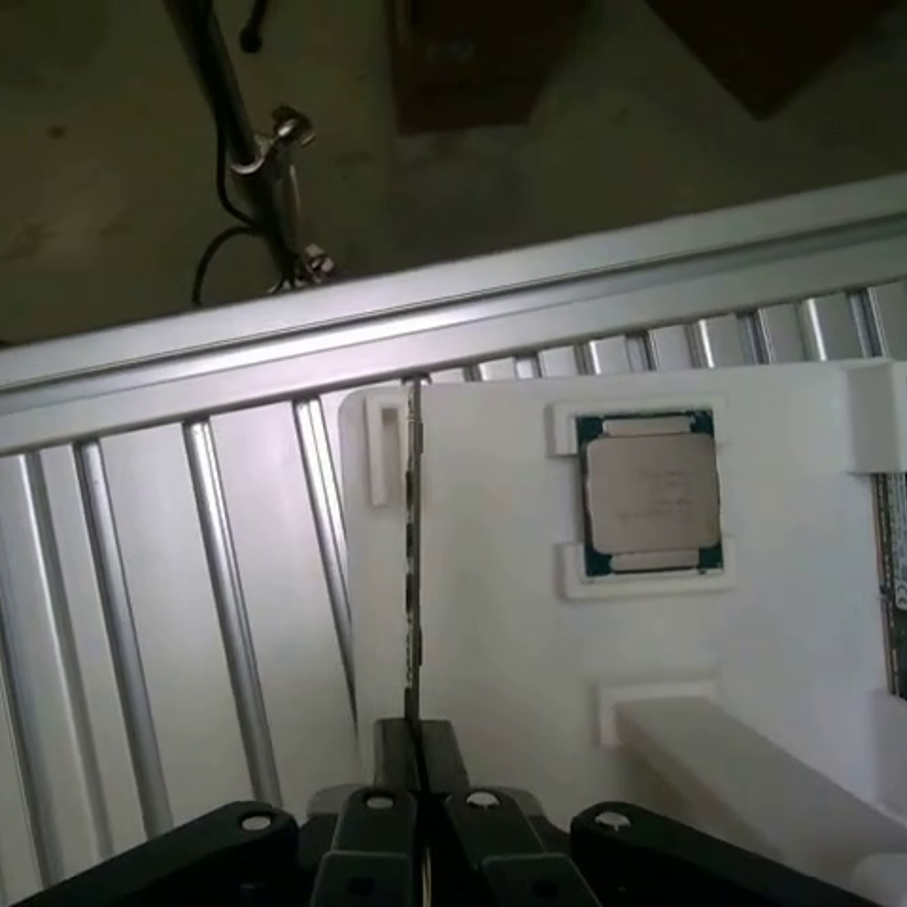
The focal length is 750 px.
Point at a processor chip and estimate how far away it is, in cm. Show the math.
Position in the image: (649, 463)
Edge pixels: (645, 414), (654, 571)
Apparent size = √((654 − 645)² + (571 − 414)²) = 157 px
Physical size ≈ 5.1 cm
Distance = focal length × physical size ÷ apparent size = 750 × 5.1 ÷ 157 = 24.4 cm
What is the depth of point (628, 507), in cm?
24.1
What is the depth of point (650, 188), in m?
1.13
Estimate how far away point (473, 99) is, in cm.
106.2
